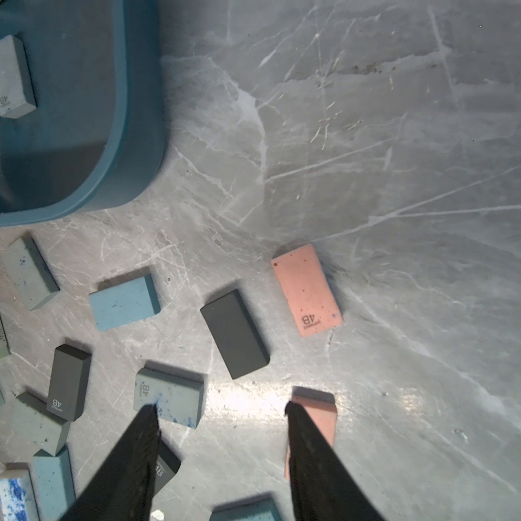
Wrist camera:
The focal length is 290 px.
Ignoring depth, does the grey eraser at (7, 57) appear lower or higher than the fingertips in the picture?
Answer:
higher
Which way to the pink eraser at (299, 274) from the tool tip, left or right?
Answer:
right
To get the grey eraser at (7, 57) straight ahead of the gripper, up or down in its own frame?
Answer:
up
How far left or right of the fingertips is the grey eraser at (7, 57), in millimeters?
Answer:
148 left
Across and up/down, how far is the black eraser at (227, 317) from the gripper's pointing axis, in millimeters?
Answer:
2 right, then 21 down
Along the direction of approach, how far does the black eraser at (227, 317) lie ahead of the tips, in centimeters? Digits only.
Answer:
7.8
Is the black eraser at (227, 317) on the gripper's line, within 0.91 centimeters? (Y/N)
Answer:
N
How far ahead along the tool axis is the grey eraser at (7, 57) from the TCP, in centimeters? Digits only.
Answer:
16.9
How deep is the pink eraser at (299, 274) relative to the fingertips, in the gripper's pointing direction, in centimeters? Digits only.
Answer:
7.8
